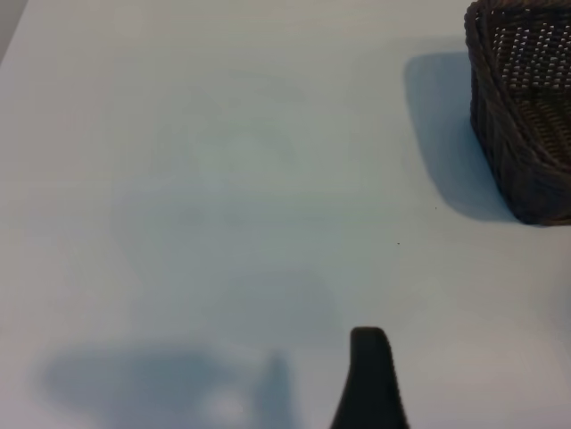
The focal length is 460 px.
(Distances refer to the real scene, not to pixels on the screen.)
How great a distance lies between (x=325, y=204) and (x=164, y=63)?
0.635 feet

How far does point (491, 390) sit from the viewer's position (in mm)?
262

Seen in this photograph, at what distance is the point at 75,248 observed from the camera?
0.30 meters

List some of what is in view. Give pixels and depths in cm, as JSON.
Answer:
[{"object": "basket", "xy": [517, 134], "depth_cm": 27.2}]

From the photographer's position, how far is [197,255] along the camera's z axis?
301 mm

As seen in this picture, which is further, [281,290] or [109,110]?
[109,110]

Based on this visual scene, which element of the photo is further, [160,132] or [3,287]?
[160,132]

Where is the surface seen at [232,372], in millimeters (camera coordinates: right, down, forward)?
(-33, 96, 261)

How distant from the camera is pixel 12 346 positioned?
263 mm

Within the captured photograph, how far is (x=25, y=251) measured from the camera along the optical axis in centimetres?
29.6

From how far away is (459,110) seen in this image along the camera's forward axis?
15.16 inches

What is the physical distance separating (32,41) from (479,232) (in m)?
0.40

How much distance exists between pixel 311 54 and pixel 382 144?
0.12 meters

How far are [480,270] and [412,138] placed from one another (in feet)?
0.38

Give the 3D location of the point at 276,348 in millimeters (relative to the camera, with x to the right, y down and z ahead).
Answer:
(-9, 85, 270)

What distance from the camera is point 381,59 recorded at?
41.5 centimetres

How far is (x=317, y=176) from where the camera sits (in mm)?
340
